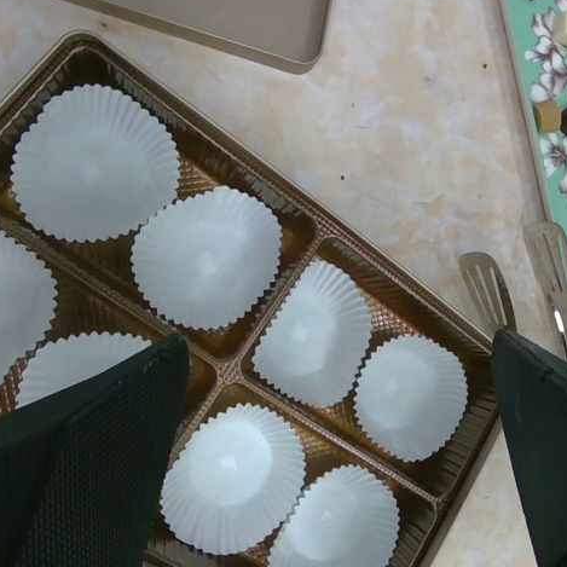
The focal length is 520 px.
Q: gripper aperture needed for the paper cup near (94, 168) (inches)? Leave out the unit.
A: 3.3
